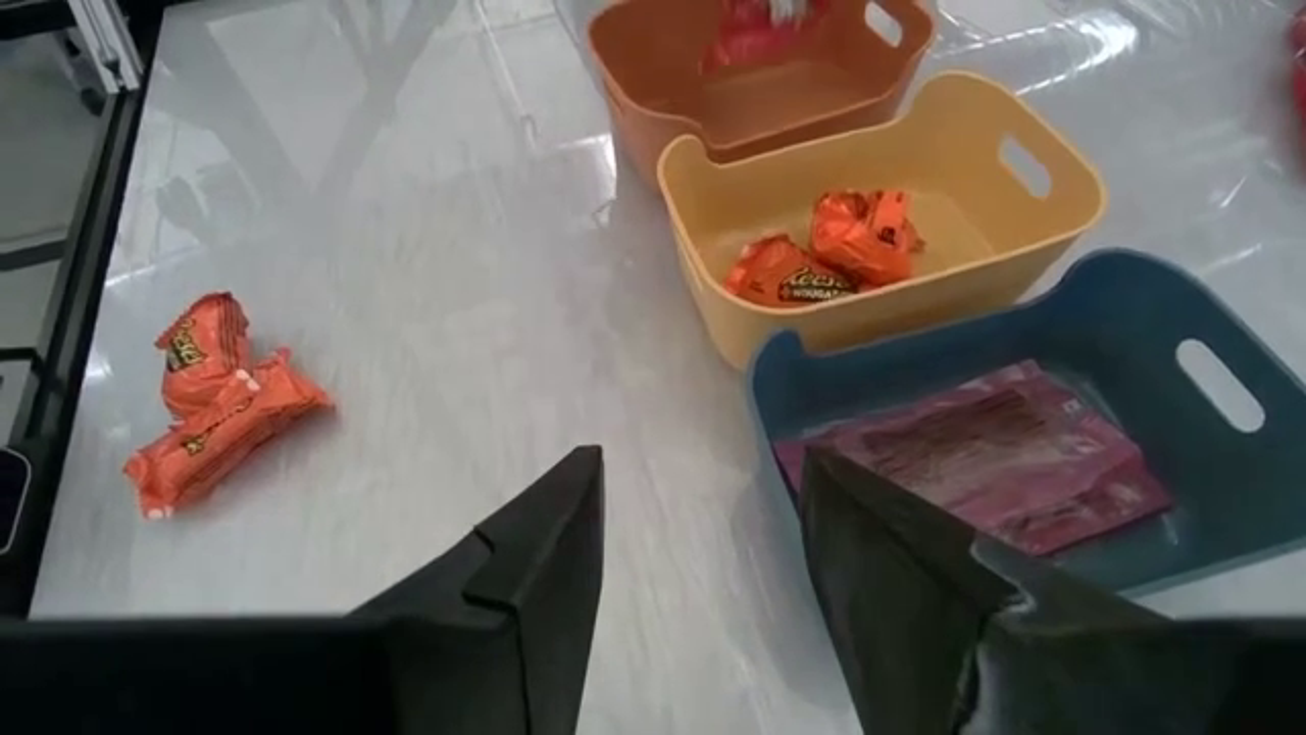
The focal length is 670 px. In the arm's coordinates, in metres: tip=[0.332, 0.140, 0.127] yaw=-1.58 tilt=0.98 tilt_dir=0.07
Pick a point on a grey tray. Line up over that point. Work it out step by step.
Grey tray: at (1143, 307)
Spot straight below the gripper: (733, 654)
Error right in the picture ~ 0.149 m
Error up in the picture ~ 0.099 m
Picture right, in the arm's axes = (cos(yaw), sin(yaw)) = (cos(-1.58), sin(-1.58)) = (-0.009, -1.000)
Picture up, in the arm's axes = (-sin(yaw), cos(yaw)) = (1.000, -0.009)
Move = error right * picture right + error up * picture up = 0.149 * (-0.009, -1.000) + 0.099 * (1.000, -0.009) = (0.098, -0.150) m
Goal = tip + move = (0.332, 0.140) + (0.098, -0.150) = (0.430, -0.010) m
Length of the move = sqrt(0.098**2 + (-0.150)**2) = 0.179 m
Lined up before the move (within 0.02 m)? 0.179 >= 0.02, so no
